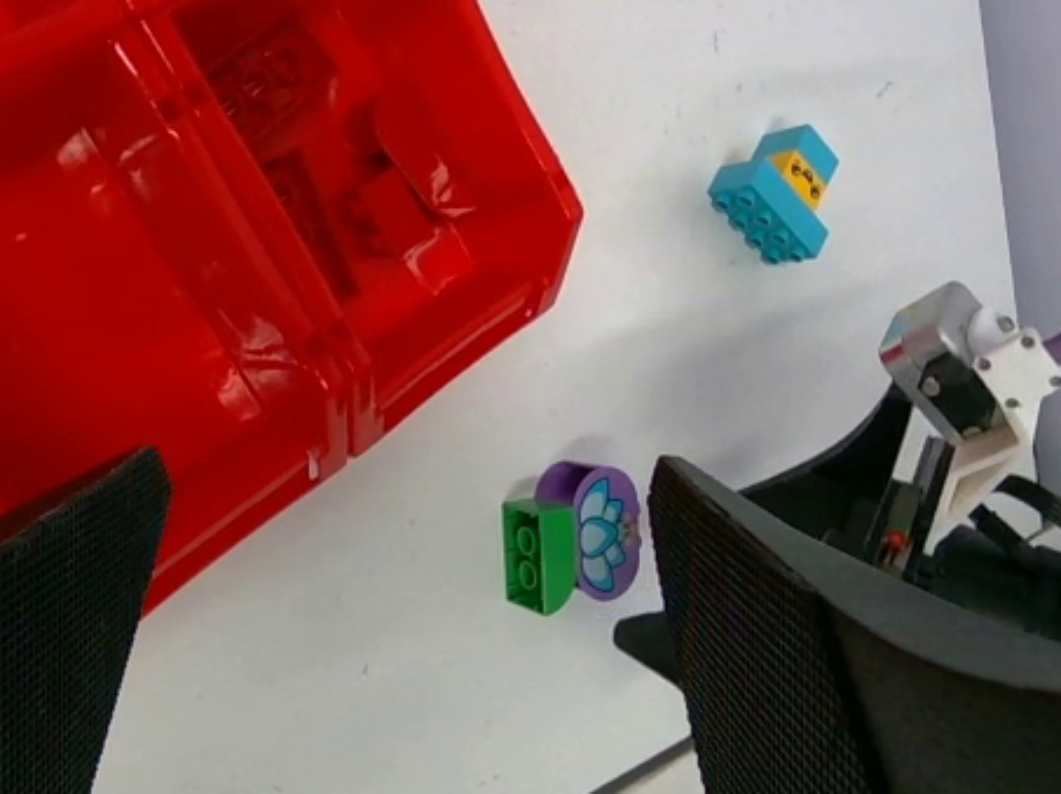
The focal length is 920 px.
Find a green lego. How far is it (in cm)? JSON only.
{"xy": [539, 528], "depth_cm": 42.0}
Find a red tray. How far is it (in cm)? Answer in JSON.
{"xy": [122, 134], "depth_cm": 31.4}
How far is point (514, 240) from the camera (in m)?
0.393
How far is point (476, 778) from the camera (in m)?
0.431
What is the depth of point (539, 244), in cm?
38.4
